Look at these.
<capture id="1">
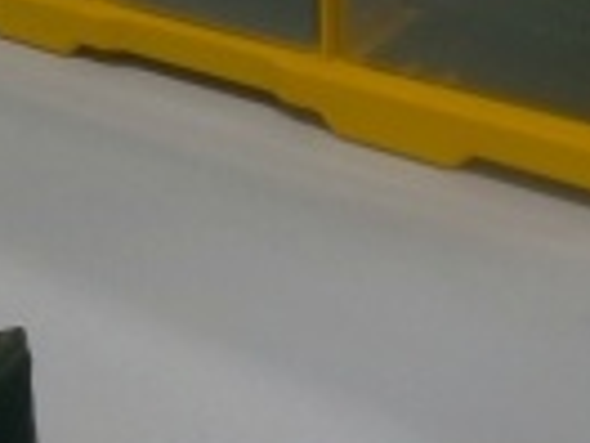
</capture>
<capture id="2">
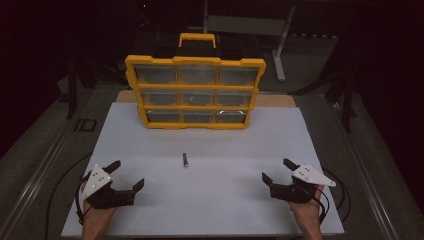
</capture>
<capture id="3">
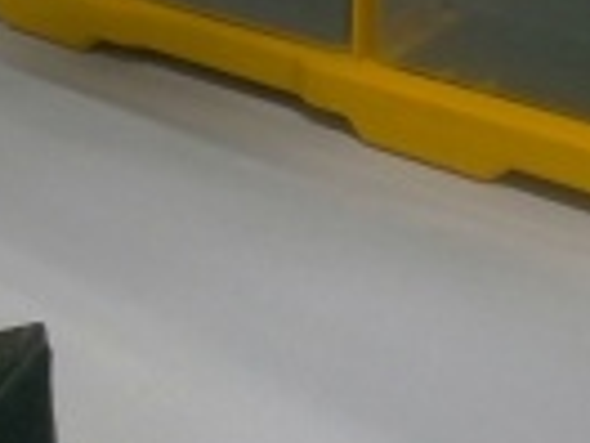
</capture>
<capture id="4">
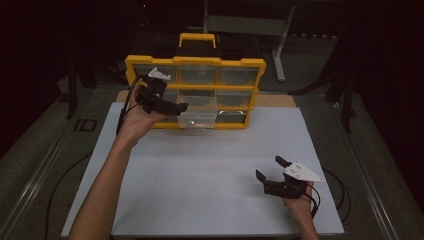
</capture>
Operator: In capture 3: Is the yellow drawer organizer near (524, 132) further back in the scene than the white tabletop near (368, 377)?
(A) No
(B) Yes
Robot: B
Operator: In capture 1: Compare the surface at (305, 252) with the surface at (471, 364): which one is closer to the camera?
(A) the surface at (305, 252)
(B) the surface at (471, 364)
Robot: B
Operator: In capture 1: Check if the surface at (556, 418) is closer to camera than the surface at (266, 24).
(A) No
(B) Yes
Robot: B
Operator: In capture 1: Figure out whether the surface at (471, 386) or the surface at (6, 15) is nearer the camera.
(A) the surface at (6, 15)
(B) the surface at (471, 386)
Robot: B
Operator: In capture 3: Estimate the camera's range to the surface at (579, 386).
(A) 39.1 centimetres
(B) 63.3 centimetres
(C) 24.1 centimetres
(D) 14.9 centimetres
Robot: C
